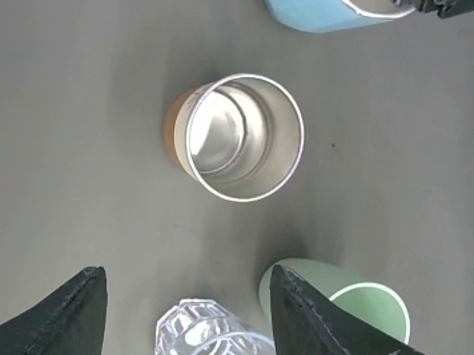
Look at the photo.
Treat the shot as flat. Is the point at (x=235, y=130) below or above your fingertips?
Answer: In the shot, the point at (x=235, y=130) is above the fingertips.
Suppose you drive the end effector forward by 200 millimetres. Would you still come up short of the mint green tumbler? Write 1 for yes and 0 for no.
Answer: 0
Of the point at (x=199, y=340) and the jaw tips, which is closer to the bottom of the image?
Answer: The point at (x=199, y=340) is nearer the bottom of the image than the jaw tips.
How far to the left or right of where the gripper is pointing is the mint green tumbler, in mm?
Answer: 132 millimetres right to line up with the mint green tumbler.
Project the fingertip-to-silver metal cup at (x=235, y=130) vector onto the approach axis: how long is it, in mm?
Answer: That'd be 220 millimetres.
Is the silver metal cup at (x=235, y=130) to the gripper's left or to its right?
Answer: Going by the photo, right.
